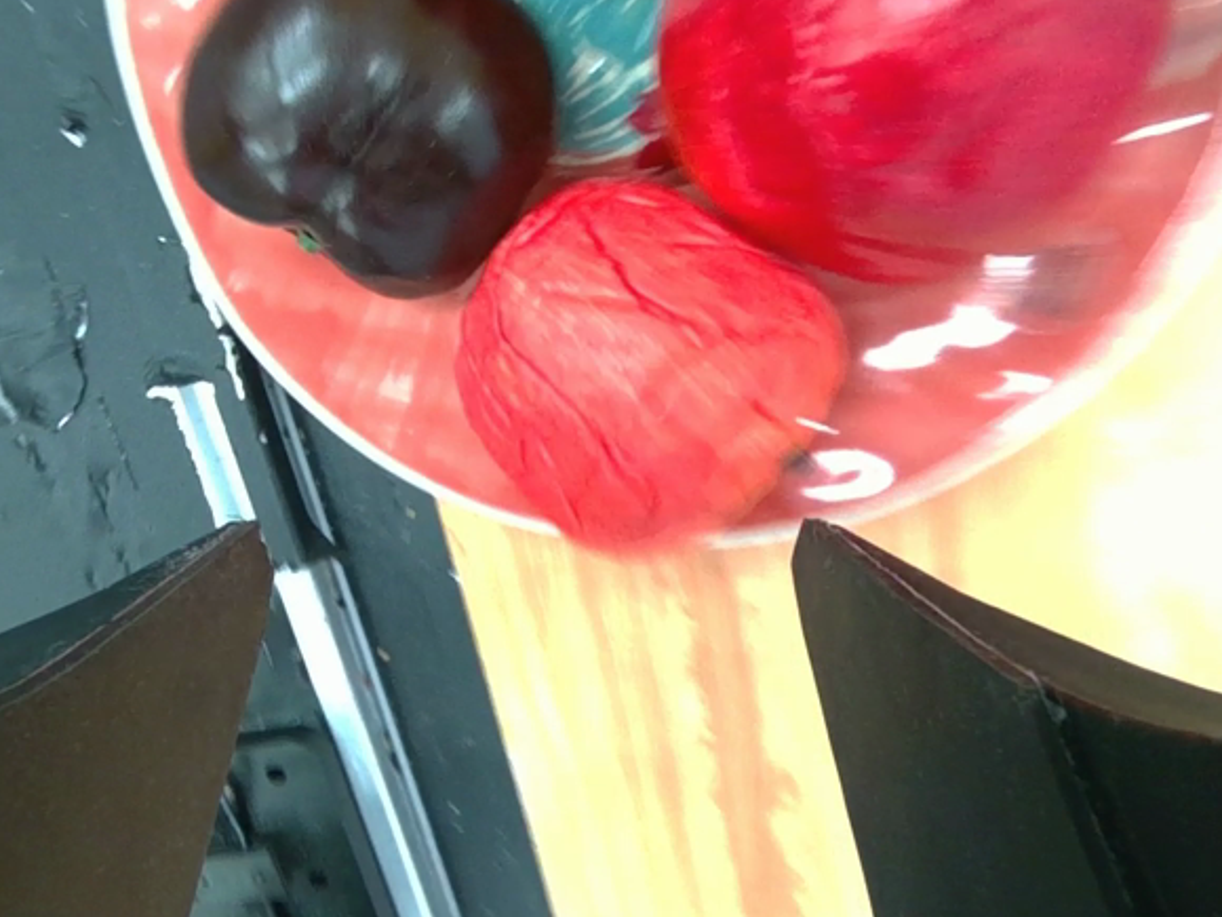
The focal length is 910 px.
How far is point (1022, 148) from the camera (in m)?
0.128
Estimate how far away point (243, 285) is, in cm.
19.0
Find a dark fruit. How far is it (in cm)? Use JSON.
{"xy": [369, 102], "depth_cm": 14.3}
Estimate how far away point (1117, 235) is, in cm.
17.7
